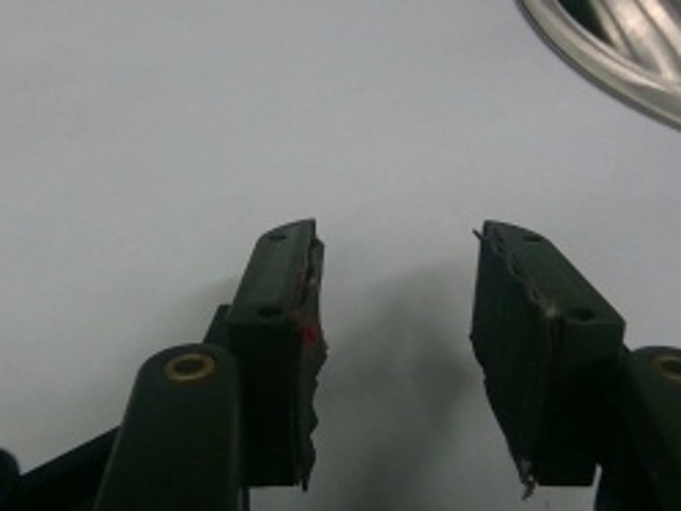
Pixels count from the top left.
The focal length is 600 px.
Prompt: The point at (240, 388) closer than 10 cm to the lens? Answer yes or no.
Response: yes

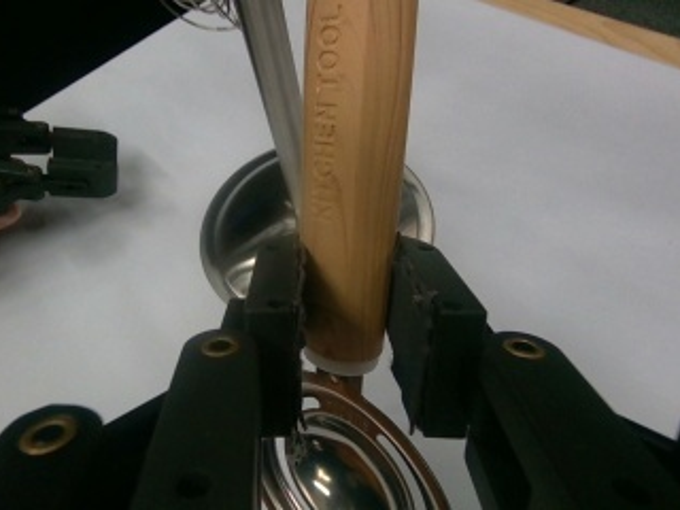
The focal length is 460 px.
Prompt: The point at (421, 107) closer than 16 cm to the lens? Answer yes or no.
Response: no

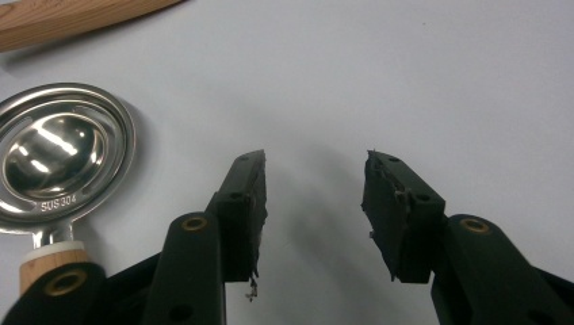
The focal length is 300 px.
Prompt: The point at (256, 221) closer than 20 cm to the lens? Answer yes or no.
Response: yes

